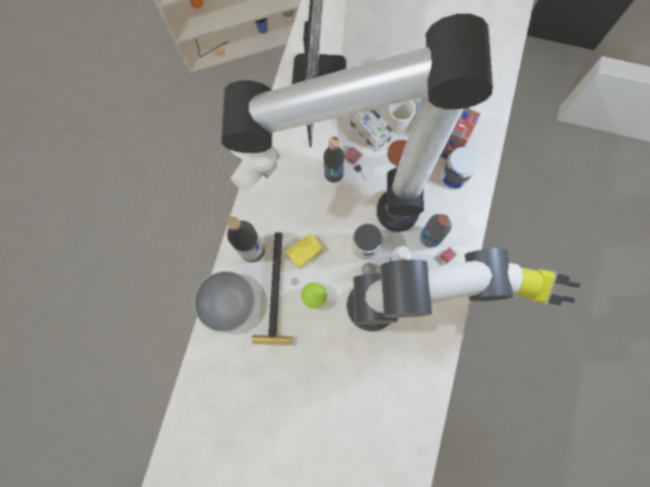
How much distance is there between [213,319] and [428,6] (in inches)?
47.64

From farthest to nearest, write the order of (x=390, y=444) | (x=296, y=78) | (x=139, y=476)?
(x=139, y=476) → (x=296, y=78) → (x=390, y=444)

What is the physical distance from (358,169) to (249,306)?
52.1 centimetres

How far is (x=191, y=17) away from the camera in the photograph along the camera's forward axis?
99.19 inches

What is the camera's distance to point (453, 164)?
4.768ft

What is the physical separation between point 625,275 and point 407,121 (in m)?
1.56

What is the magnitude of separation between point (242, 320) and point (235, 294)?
0.266 ft

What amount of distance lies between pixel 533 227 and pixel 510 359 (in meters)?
0.64

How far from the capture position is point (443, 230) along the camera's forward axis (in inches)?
54.87

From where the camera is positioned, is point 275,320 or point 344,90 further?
point 275,320

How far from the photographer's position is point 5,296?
249.1 centimetres

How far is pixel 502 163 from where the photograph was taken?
2599mm

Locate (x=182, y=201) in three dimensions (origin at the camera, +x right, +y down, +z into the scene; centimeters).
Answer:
(-69.9, -20.7, 258.6)

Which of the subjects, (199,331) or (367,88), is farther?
(199,331)

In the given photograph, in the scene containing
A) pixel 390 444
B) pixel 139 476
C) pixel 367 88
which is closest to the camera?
pixel 367 88

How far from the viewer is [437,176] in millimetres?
1590

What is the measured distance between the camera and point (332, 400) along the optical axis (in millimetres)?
1443

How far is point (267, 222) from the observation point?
5.138ft

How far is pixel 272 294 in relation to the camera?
1.49 metres

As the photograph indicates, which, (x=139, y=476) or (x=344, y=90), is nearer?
(x=344, y=90)

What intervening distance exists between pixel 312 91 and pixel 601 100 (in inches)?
79.24

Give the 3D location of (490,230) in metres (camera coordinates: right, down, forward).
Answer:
(0.788, -0.061, 2.520)

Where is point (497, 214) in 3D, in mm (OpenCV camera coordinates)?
(828, -139, 2538)
